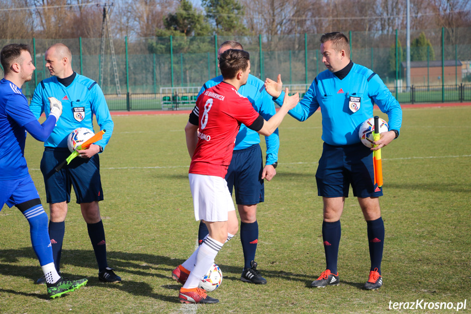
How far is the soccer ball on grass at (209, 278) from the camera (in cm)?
800.8
